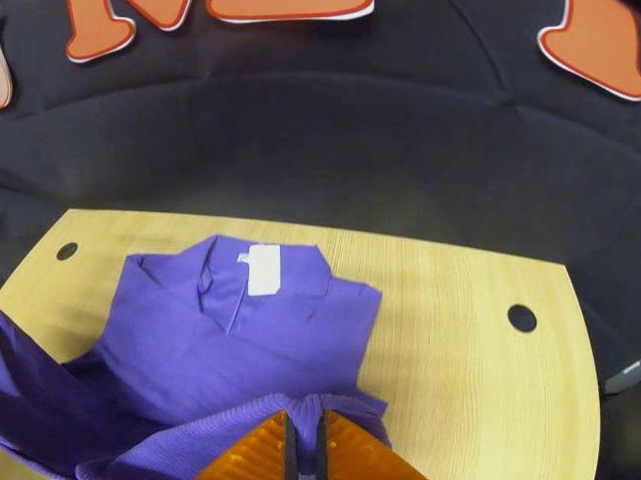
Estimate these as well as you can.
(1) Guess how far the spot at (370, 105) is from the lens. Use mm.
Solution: 314 mm
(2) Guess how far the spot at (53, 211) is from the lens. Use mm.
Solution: 596 mm
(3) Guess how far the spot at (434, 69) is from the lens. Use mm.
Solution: 258 mm
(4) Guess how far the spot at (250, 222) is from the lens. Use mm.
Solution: 577 mm
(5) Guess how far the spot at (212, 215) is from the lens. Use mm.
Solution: 580 mm
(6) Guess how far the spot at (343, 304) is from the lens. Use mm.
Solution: 429 mm
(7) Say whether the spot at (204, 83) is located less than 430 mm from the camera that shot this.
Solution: yes
